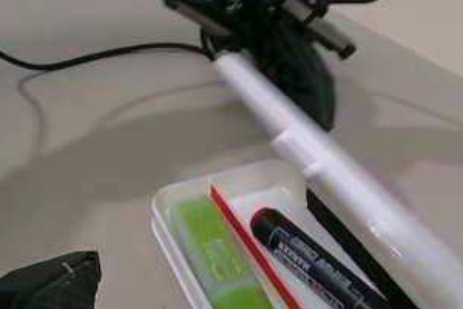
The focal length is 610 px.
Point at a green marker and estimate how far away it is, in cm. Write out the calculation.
Pixel: (202, 235)
Endpoints: (207, 295), (250, 271)
Size in the image = sqrt((250 - 207)**2 + (295 - 271)**2) = 49 px
True size ~ 2.3 cm
Depth = focal length * true size / size in the image = 610 * 2.3 / 49 = 28.6 cm
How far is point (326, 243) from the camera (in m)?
0.313
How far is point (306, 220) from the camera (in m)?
0.327
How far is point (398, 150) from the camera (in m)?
0.407
